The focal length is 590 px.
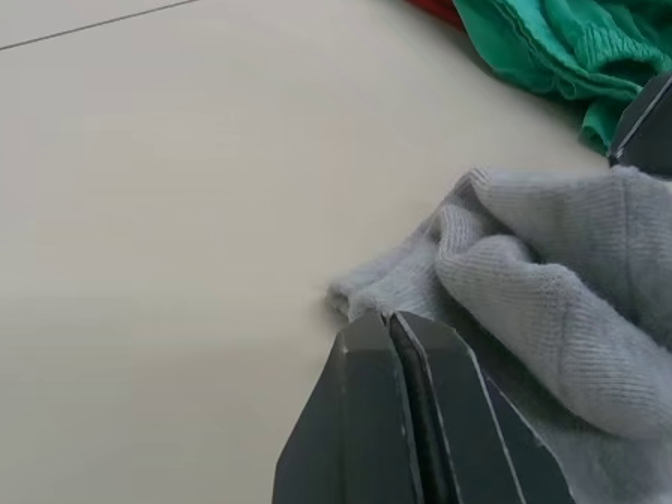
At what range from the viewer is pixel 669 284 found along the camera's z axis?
12.9cm

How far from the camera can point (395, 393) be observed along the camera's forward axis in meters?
0.068

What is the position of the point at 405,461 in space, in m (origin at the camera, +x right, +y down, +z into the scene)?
(0.007, 0.022, 0.060)

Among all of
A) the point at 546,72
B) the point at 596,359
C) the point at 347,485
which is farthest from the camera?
the point at 546,72

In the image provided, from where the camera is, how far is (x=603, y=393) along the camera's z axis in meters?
0.122

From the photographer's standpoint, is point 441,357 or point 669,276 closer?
point 441,357

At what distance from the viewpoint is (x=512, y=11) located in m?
0.305

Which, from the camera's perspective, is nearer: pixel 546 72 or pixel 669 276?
pixel 669 276

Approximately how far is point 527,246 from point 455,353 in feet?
0.265

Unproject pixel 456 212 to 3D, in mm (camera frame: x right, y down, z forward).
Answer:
(32, -11, 162)

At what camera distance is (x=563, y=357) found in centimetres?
12.5

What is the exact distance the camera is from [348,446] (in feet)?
0.202

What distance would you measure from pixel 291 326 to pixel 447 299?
42 millimetres

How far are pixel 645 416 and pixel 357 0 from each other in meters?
0.284

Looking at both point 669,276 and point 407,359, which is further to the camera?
point 669,276

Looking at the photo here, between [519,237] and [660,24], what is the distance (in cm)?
24.4

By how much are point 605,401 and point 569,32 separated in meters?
0.239

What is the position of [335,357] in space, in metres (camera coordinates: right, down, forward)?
(0.000, 0.014, 0.077)

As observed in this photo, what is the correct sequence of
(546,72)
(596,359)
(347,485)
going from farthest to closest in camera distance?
(546,72)
(596,359)
(347,485)

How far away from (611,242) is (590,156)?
16.4cm

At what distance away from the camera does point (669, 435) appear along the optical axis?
0.125m

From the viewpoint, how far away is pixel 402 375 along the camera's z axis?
7.2cm

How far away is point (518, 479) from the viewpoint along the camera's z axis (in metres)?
0.060
